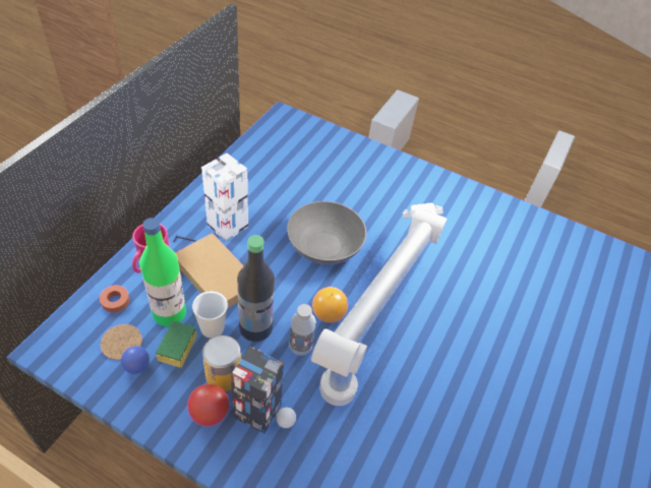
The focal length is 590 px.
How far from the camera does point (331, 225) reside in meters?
1.537

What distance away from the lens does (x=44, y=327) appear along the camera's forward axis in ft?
4.193

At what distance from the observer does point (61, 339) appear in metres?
1.264

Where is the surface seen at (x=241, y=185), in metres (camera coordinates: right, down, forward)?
(-0.200, -0.140, 1.393)

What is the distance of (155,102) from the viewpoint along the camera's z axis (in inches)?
62.00

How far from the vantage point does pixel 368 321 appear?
1.027m

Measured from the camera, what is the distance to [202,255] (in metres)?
1.409

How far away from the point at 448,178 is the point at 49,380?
3.815ft

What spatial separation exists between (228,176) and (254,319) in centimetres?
34.4

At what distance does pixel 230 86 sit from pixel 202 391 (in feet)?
3.621

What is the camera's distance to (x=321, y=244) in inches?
59.15

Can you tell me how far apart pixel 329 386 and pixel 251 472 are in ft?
0.740

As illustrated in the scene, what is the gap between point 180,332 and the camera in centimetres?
126.2

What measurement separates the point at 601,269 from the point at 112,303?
121.6cm

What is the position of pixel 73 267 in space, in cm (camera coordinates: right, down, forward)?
(-67.9, 6.4, 156.0)

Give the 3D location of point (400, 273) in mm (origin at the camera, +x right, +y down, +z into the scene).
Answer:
(141, 57, 1118)

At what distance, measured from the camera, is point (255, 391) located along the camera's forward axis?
3.439ft

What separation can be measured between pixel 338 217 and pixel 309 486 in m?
0.680
